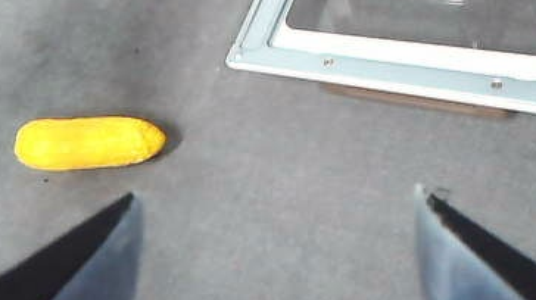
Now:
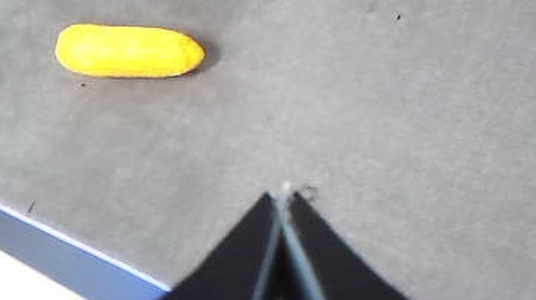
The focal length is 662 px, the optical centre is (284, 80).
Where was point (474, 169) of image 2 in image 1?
hidden
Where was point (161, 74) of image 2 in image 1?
[124, 162]
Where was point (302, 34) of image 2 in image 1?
[261, 107]
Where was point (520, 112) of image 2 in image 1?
[481, 167]
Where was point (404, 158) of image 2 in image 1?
[373, 225]
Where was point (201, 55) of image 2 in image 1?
[162, 139]
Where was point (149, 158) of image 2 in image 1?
hidden
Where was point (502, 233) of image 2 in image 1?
hidden
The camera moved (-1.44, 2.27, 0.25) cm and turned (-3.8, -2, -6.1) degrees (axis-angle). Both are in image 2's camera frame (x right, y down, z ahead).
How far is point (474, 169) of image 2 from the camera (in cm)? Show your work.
In image 1: hidden, so can't triangulate
Depth by eye ≈ 44.1 cm
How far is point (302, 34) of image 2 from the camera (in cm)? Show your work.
In image 1: (261, 107)
Lens distortion: small
Without the rotation = (261, 107) rotated by (3.8, 2, 6.1) degrees = (284, 62)
Parallax in y = 62 - 34 = 28 px
Pixels from centre = 62 - 80 = -18 px
Depth = (focal length * move down - pixels from centre * move ahead) / parallax = (662 * 2.27 - (-18) * 0.25) / 28 = (1502.74 - (-4.5)) / 28 = 1507.24 / 28 = 53.8 cm
